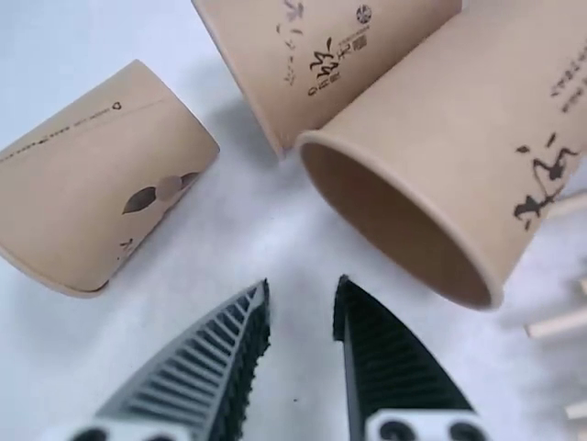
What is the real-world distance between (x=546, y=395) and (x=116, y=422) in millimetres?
120

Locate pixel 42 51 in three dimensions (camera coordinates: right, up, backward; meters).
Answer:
(-0.151, 0.102, -0.261)

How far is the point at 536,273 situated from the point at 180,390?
11.4 cm

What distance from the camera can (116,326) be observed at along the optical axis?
181 mm

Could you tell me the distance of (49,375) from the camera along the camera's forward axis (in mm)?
187

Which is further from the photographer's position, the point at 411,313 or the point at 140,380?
the point at 411,313

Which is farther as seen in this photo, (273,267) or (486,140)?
(273,267)

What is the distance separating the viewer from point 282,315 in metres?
0.16

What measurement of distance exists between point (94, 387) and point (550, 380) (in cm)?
17.1

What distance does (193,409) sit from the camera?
0.273 ft

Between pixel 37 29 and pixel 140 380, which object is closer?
pixel 140 380

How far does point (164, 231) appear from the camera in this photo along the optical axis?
18.6cm

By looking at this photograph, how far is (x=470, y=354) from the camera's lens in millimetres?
134

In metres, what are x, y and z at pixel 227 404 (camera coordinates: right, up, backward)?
(-0.012, -0.039, -0.087)

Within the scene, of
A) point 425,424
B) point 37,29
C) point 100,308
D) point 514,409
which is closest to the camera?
point 425,424

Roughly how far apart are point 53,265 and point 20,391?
0.09 metres

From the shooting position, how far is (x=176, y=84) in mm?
213

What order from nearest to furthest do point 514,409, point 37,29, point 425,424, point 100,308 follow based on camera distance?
point 425,424, point 514,409, point 100,308, point 37,29

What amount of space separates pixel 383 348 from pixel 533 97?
0.06 m

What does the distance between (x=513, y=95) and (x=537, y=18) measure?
2.3 centimetres

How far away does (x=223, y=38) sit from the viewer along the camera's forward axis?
0.11 m

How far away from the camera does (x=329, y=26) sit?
118 mm

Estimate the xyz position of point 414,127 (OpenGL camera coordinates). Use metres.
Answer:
(0.025, 0.017, -0.079)
